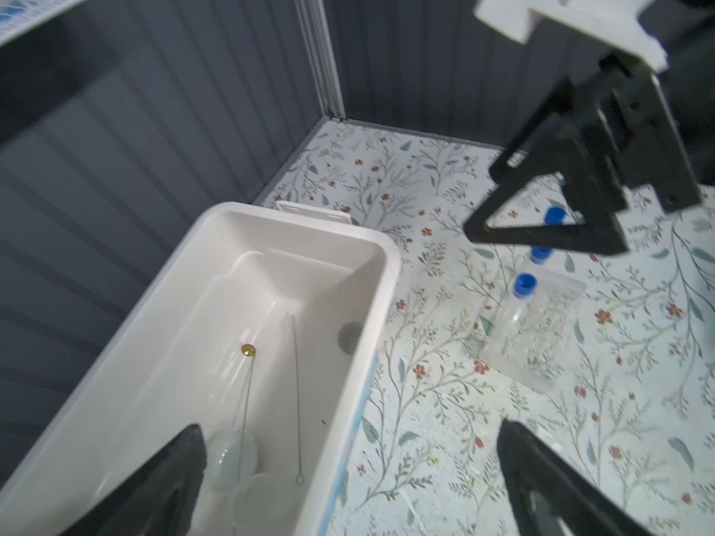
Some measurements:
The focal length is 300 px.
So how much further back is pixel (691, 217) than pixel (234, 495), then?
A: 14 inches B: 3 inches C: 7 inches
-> B
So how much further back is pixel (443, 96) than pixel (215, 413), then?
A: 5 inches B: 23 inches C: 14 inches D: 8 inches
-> D
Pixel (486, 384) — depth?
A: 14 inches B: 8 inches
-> A
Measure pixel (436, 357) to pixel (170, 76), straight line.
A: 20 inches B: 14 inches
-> A
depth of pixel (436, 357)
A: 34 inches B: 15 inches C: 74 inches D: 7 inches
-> B
